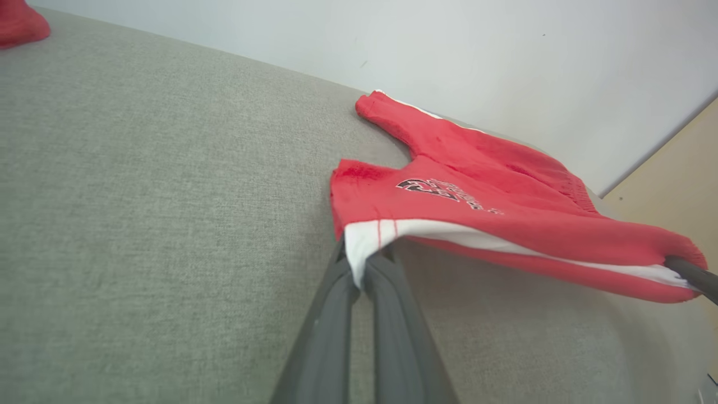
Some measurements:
The depth at the surface at 637,185 is 105cm.
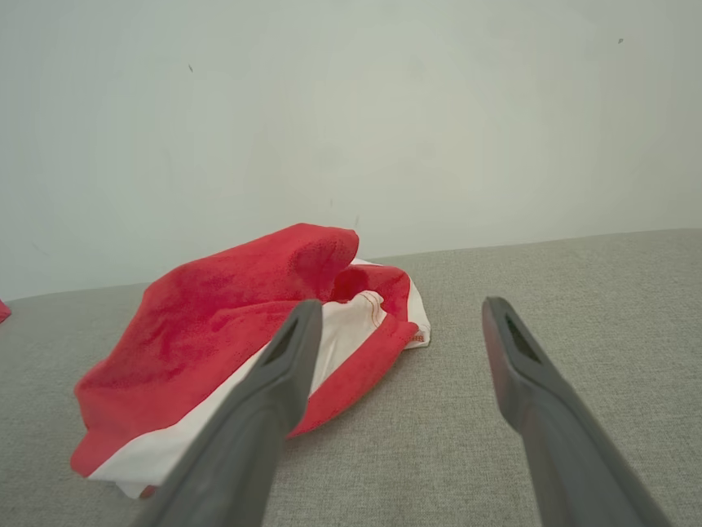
The depth at the surface at 23,2 is 64cm.
